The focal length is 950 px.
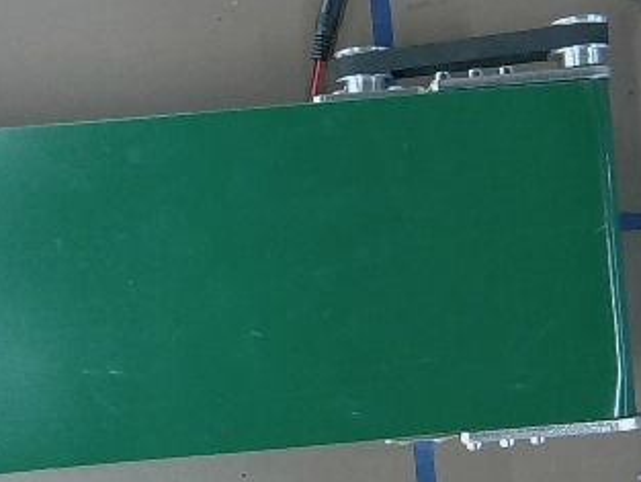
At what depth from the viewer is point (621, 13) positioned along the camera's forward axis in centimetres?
49.0

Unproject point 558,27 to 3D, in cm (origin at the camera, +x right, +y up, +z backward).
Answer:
(10.5, 9.4, -42.1)

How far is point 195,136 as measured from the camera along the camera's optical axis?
1.372 feet

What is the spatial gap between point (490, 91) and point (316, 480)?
0.214 metres

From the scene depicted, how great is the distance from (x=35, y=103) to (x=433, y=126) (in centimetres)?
20.5

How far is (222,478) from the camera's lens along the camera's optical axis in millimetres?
483

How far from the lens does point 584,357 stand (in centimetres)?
42.0

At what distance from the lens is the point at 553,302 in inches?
16.57

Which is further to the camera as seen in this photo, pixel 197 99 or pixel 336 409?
pixel 197 99

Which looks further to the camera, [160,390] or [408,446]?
[408,446]

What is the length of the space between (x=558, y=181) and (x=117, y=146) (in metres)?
0.196

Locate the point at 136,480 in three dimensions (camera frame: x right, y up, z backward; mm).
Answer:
(-94, -122, -482)

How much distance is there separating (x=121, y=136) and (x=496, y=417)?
0.206 m

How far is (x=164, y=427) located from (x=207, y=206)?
0.325 feet

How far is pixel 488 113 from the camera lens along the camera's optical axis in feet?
1.382

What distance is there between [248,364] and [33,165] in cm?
12.8

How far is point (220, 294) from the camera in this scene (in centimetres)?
41.8

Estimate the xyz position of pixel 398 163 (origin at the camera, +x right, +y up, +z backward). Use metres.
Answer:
(0.035, 0.034, -0.420)

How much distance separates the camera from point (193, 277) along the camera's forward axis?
0.418 metres

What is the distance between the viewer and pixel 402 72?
1.458 ft

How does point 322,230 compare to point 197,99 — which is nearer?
point 322,230
